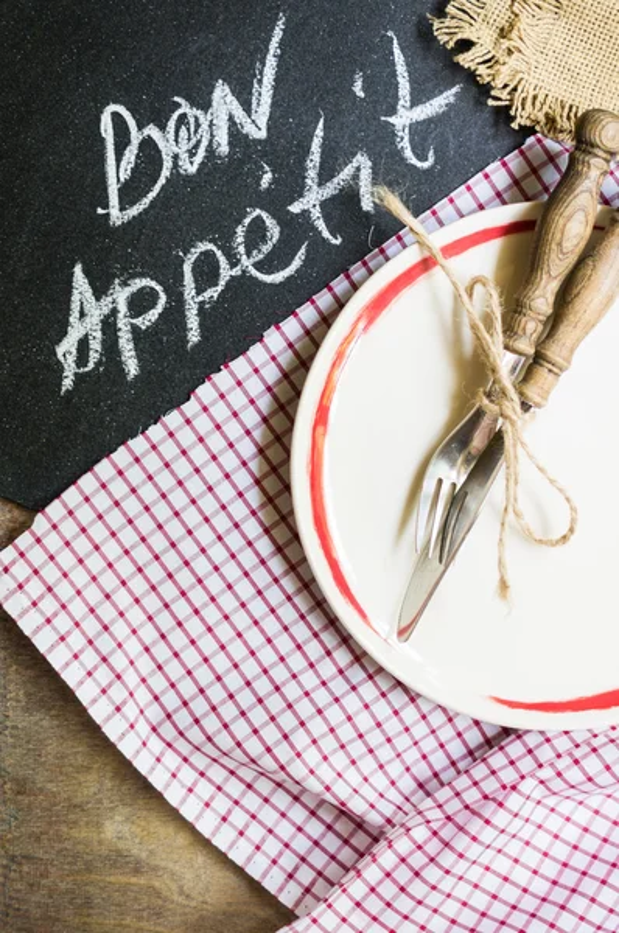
length estimate for the handwritten word "bon" near <187, 134> - 9 cm
max dimension of the handwritten word "appétit" near <206, 254> - 19 cm
